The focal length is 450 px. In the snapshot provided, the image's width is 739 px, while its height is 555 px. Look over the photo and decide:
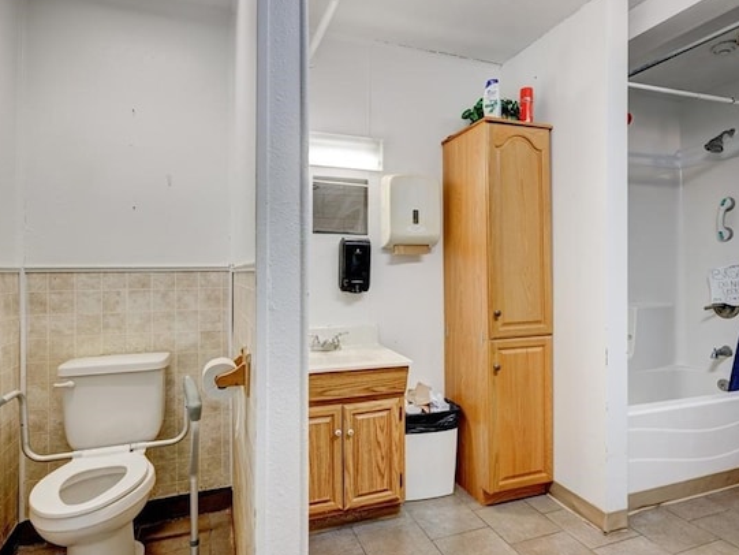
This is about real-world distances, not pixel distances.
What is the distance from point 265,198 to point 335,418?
1.54 m

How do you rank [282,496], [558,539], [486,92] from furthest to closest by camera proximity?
[486,92], [558,539], [282,496]

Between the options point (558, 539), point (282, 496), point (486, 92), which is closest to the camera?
point (282, 496)

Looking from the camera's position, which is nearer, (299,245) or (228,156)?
(299,245)

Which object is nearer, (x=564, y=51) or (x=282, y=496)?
(x=282, y=496)

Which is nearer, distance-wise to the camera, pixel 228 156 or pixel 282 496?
pixel 282 496

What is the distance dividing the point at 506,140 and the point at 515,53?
2.49ft

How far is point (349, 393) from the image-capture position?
213 cm

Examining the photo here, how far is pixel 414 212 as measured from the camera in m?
2.54

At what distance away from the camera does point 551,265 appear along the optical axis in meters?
2.47

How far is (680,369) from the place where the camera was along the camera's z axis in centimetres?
334

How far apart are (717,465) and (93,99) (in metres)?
3.77

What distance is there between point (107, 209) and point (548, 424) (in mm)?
2536

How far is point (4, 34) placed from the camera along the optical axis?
201 centimetres

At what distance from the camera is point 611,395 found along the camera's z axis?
6.90 ft

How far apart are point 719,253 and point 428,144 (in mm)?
2302

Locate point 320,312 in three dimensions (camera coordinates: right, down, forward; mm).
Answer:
(-275, 196, 2565)

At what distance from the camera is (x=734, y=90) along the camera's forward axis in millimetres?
3126

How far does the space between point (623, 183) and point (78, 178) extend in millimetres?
2619

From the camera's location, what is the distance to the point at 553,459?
244cm

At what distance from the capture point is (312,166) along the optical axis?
98.6 inches

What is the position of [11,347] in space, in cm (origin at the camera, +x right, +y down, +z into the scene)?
(-157, 31, 204)

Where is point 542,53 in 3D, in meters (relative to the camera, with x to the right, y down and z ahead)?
(0.98, -1.26, 2.51)
